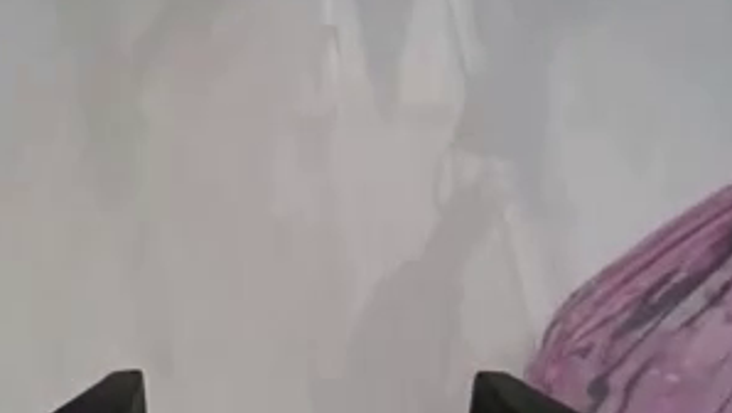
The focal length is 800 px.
1. From this vantage point, how far off is the point at (436,133)? Reply in plain English.
The scene depth at the point at (436,133) is 337mm.
2. The point at (546,11) is how far from the camera? Reply in plain English.
Along the camera's viewing axis, the point at (546,11) is 393mm out.
3. Guess how far the point at (15,256) is from the lens. Reply in plain English.
The camera is separated from the point at (15,256) by 280mm.
4. Tell me the distance from the viewpoint to the point at (163,180). Reply in plain English.
The camera sees the point at (163,180) at a depth of 310mm.
